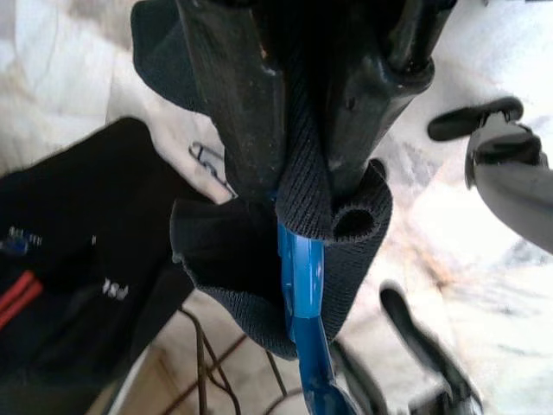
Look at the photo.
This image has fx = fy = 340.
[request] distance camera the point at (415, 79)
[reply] 2.5 inches
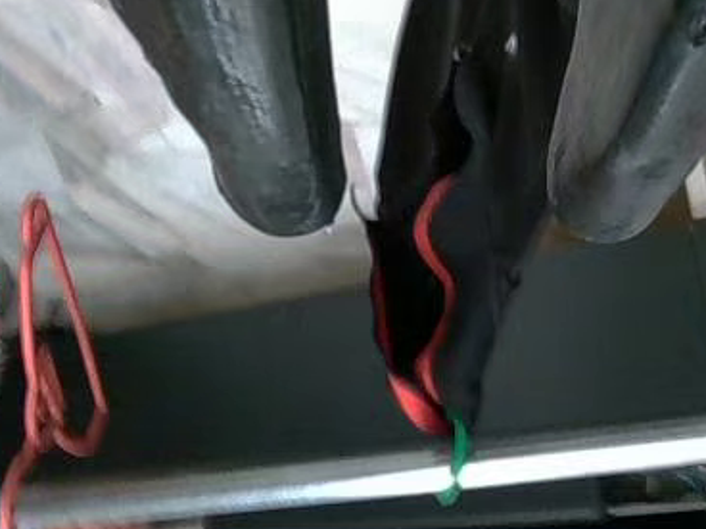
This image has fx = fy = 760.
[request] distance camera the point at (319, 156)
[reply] 3.2 inches
